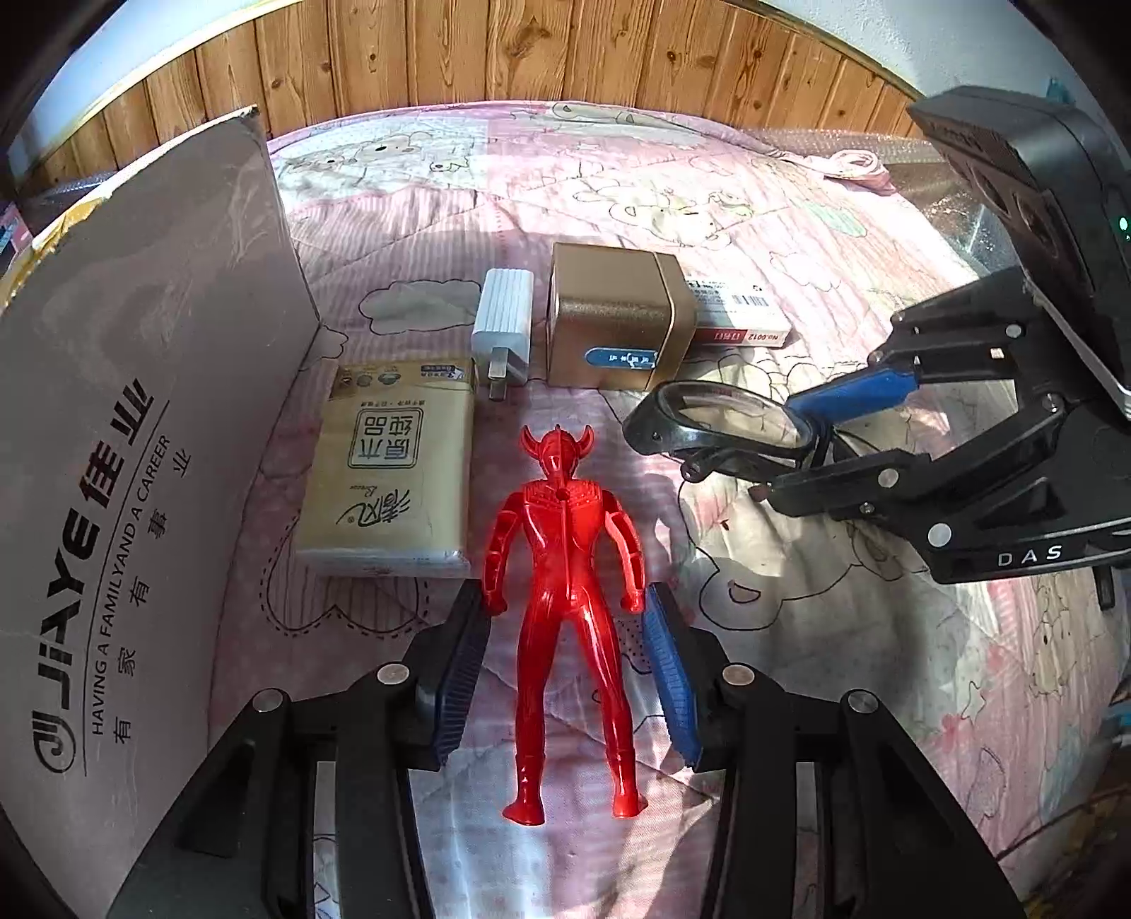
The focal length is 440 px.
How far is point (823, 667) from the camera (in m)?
0.13
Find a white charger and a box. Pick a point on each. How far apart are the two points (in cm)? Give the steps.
White charger: at (500, 336), depth ≈ 15.5 cm
Box: at (622, 307), depth ≈ 14.3 cm
Offset in the image plane ≈ 4.5 cm
Depth offset = 15.5 - 14.3 = 1.2 cm
Straight-line distance = √(offset in the image plane² + depth offset²) = √(4.5² + 1.2²) = 4.7 cm
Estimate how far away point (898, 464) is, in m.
0.10
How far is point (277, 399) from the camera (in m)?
0.15
